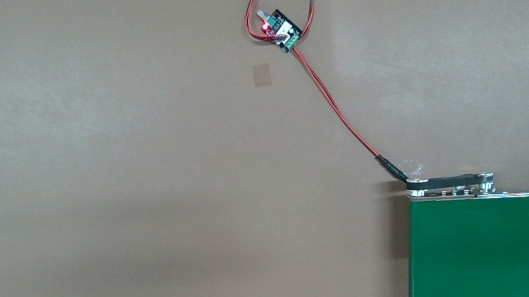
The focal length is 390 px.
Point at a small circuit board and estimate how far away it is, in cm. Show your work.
Location: (275, 23)
Edges: (259, 10), (295, 43)
Size in the image = sqrt((295 - 259)^2 + (43 - 10)^2) = 49 px
Physical size ≈ 6.7 cm
Distance from the camera = focal length * physical size / size in the image = 390 * 6.7 / 49 = 53.3 cm
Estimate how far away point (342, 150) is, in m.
0.556
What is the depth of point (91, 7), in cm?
53.5
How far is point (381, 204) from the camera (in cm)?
56.7
